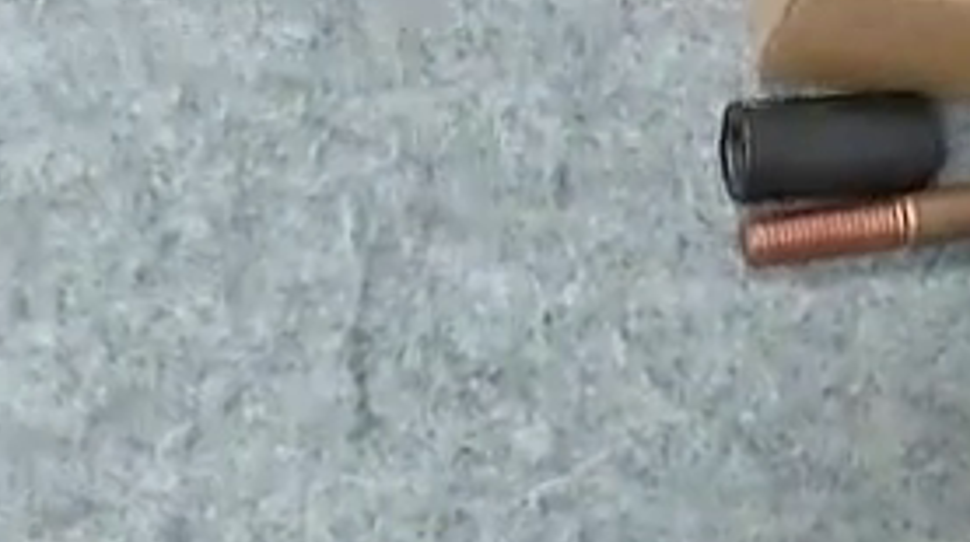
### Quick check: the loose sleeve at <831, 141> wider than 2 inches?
no

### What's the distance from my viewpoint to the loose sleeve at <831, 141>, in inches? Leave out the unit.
10.9

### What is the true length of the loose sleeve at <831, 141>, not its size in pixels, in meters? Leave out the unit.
0.040

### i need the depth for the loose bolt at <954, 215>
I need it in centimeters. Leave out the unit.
27.8

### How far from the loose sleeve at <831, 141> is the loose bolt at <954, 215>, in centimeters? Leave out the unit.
2.5

